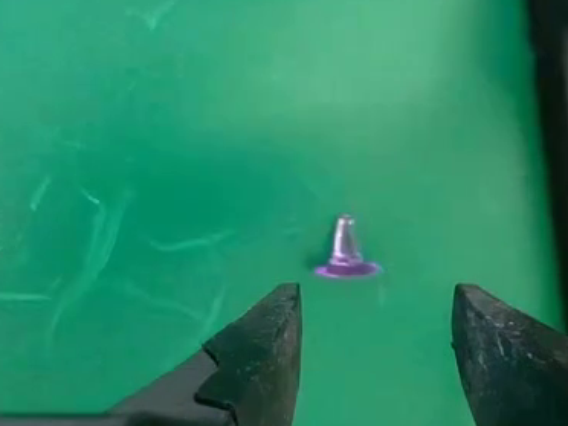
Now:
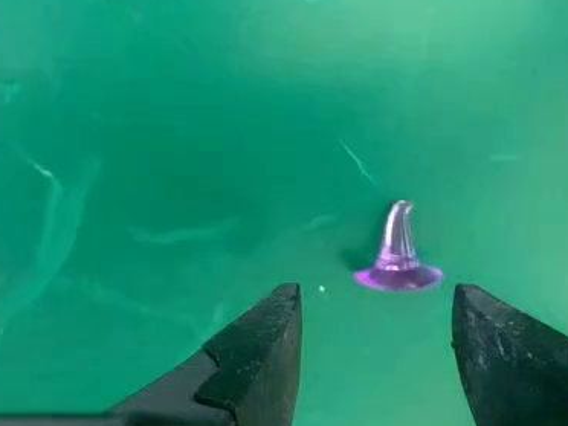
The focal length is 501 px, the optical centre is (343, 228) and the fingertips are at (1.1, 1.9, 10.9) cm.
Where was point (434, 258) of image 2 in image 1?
[375, 257]
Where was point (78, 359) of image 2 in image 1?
[112, 343]
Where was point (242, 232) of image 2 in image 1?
[230, 241]
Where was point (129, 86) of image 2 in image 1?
[151, 140]
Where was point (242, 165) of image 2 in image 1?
[228, 192]
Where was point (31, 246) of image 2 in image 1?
[82, 255]
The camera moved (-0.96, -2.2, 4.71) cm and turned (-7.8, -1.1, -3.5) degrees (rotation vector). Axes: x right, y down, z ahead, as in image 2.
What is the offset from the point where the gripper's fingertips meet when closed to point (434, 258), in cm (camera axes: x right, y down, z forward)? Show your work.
Same point in image 1: (375, 257)
Lens distortion: small
With the camera's turn undone = (375, 257) rotated by (7.8, 1.1, 3.5) degrees = (385, 191)
Disparity in y = 191 − 258 = -67 px
Pixels from centre = 191 − 228 = -37 px
Depth = (focal length × move down − pixels from centre × move ahead) ÷ disparity = (501 × (-2.2) − (-37) × 4.71) ÷ (-67) = (-1102.2 − (-174.27)) ÷ (-67) = -927.93 ÷ (-67) = 13.8 cm
Right of the camera = (x − centre x) × depth ÷ focal length = (434 − 343) × 13.8 ÷ 501 = 2.5 cm
Down from the camera = (y − centre y) × depth ÷ focal length = (258 − 228) × 13.8 ÷ 501 = 0.8 cm
From the fingertips = (right, down, depth) − fingertips = (2.5, 0.8, 13.8) − (1.1, 1.9, 10.9) = (1.4, -1.1, 2.9) cm
If I closed now, would that point be between the fingertips? no
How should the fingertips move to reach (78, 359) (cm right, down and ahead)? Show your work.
Same point in image 1: (112, 343)
Lens distortion: small
With the camera's turn undone = (112, 343) rotated by (7.8, 1.1, 3.5) degrees = (124, 259)
Disparity in y = 259 − 359 = -100 px
Pixels from centre = 259 − 228 = 31 px
Depth = (focal length × move down − pixels from centre × move ahead) ÷ disparity = (501 × (-2.2) − 31 × 4.71) ÷ (-100) = (-1102.2 − 146.01) ÷ (-100) = -1248.21 ÷ (-100) = 12.5 cm
Right of the camera = (x − centre x) × depth ÷ focal length = (78 − 343) × 12.5 ÷ 501 = -6.6 cm
Down from the camera = (y − centre y) × depth ÷ focal length = (359 − 228) × 12.5 ÷ 501 = 3.3 cm
From the fingertips = (right, down, depth) − fingertips = (-6.6, 3.3, 12.5) − (1.1, 1.9, 10.9) = (-7.7, 1.4, 1.6) cm
If I closed now, would that point be between the fingertips? no
